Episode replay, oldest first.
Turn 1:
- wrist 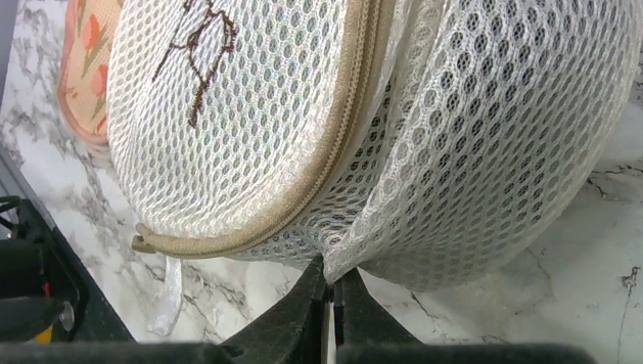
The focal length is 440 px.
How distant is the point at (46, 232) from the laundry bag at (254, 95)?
Around 18.6 inches.
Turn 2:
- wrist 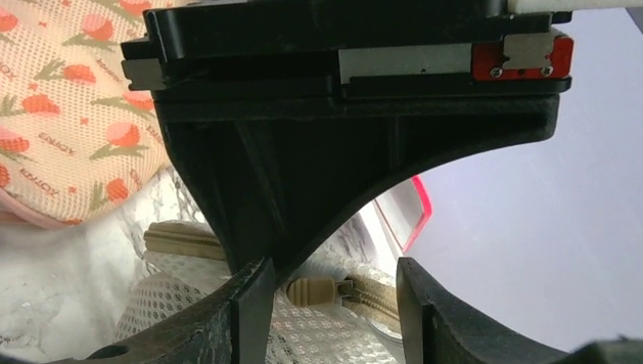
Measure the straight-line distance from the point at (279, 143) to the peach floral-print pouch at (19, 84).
Around 10.6 inches.
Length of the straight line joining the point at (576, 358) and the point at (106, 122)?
Around 13.9 inches.
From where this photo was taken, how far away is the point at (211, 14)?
Around 3.8 inches.
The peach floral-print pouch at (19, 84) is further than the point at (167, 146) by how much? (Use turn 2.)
Around 7.4 inches.
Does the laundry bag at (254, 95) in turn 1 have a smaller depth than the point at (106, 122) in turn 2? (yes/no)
Yes.
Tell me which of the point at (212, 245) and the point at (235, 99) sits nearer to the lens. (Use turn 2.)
The point at (235, 99).
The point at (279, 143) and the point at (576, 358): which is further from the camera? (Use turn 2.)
The point at (279, 143).
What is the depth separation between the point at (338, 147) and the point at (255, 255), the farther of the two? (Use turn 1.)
Around 1.4 inches.
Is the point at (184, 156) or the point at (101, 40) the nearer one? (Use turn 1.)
The point at (184, 156).
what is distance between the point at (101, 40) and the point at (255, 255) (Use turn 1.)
Around 12.8 inches.
